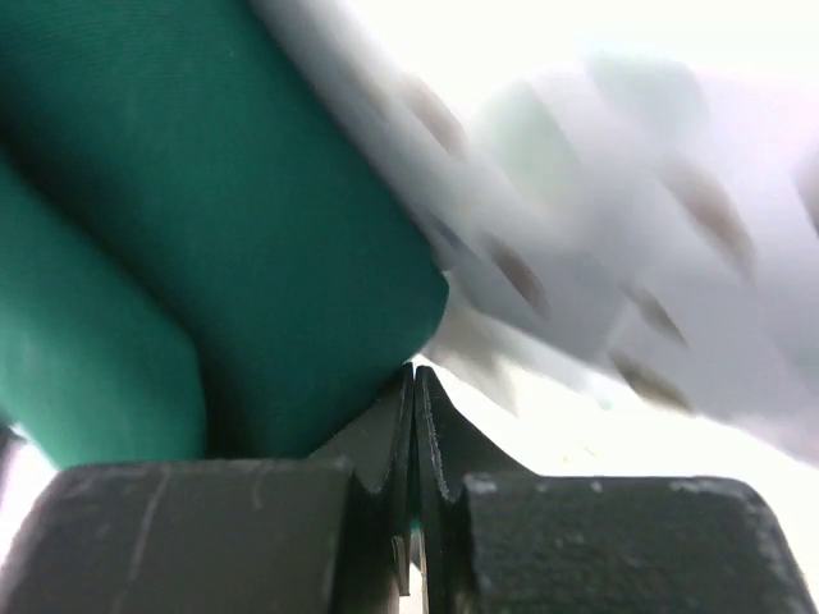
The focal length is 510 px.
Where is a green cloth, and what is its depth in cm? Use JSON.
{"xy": [158, 118], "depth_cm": 10.0}
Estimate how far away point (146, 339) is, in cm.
9.3
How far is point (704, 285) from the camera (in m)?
0.080
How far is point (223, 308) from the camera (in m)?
0.108
